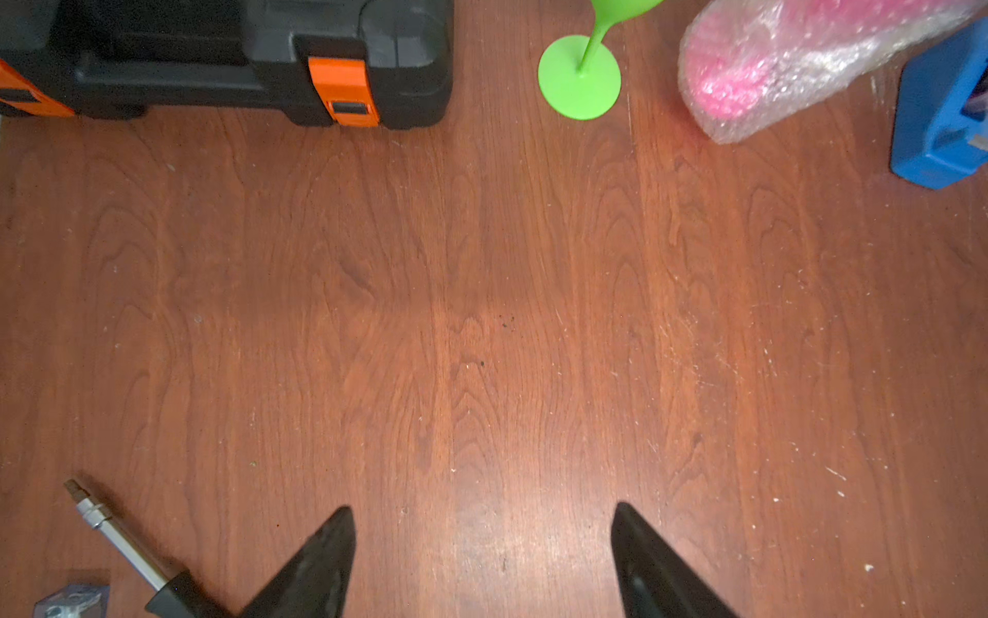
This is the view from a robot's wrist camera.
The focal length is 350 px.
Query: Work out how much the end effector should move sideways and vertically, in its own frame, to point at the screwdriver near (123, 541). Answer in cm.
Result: Left by 24.5 cm, down by 14.2 cm.
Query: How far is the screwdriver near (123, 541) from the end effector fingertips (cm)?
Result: 29.4 cm.
